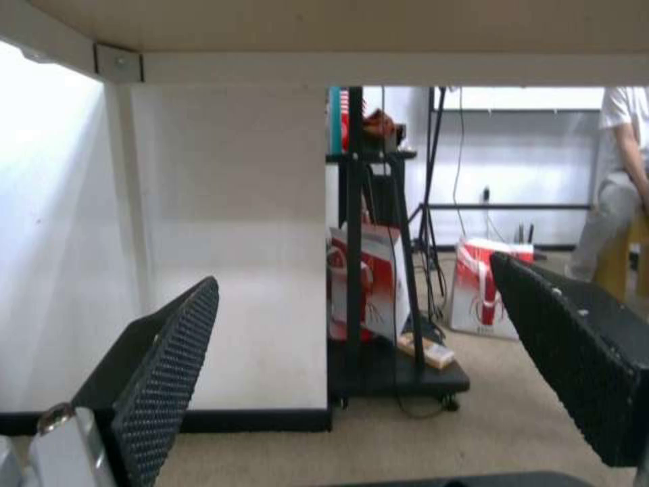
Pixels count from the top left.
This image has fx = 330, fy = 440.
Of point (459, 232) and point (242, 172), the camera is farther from point (459, 232).
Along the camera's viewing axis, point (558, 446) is 871 mm out.
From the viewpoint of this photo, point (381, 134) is 949 mm away.
